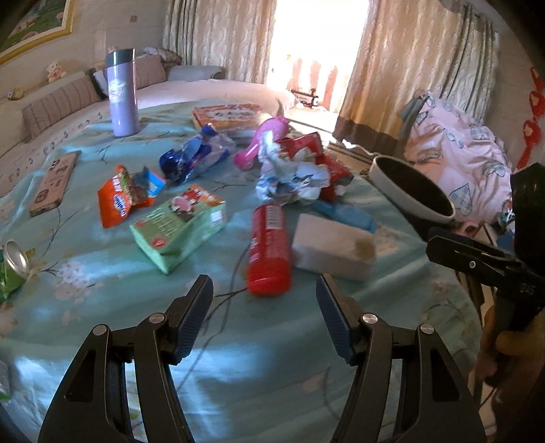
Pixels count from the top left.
Distance (the picture book seen at (228, 116), the teal floral cloth seen at (238, 375)): 424 mm.
true distance the green carton seen at (179, 227) to the orange wrapper seen at (124, 198): 91 mm.
greater camera distance (the red can seen at (267, 250), the blue wrapper seen at (194, 157)): The blue wrapper.
the green carton seen at (179, 227) z-depth: 172 mm.
